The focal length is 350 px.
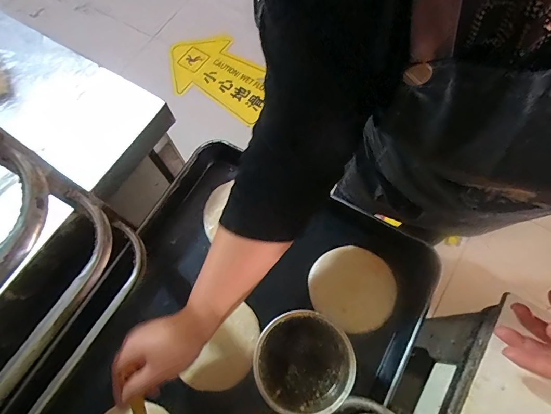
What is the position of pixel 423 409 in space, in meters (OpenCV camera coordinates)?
(0.179, 0.245, 0.425)

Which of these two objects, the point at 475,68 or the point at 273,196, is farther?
the point at 273,196

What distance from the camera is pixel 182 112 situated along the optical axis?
1539 millimetres

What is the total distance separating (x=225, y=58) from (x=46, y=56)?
1.219 meters

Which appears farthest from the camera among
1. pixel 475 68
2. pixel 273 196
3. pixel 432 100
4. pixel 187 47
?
pixel 187 47

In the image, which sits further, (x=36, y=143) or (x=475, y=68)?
(x=36, y=143)

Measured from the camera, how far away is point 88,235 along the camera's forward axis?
1.594 ft

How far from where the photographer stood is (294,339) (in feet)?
1.432

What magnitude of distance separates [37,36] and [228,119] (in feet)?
3.472

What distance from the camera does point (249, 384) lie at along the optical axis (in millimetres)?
494

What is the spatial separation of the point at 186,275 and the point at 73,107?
32.9 centimetres

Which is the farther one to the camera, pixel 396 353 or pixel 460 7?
pixel 396 353

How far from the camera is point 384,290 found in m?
0.492

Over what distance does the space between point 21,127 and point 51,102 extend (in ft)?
0.194

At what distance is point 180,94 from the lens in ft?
5.087

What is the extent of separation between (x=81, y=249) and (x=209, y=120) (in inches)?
46.02

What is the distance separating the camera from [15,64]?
491mm

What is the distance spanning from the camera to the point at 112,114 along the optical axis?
61.7 centimetres

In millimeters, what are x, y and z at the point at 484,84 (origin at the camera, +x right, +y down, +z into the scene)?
(117, -68, 196)

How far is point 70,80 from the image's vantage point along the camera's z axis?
530 millimetres

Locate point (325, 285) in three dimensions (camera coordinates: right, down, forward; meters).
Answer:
(0.071, 0.111, 0.499)

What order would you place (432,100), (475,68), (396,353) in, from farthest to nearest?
(396,353)
(432,100)
(475,68)

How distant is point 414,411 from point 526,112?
381 millimetres
